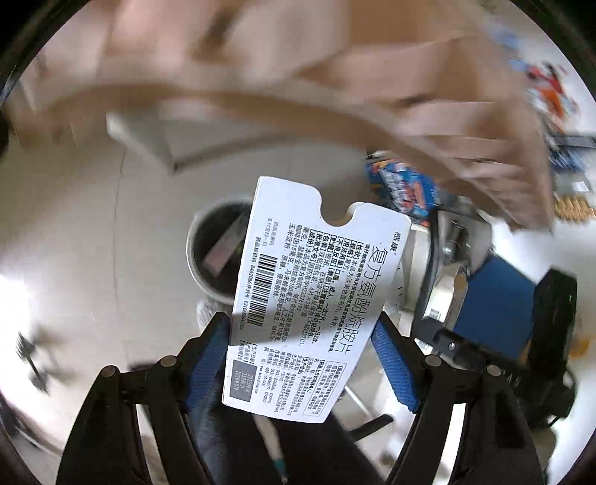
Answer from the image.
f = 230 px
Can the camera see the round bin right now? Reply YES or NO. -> YES
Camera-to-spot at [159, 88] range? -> 93 mm
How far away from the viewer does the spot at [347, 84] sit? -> 102 mm
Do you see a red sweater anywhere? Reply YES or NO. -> NO
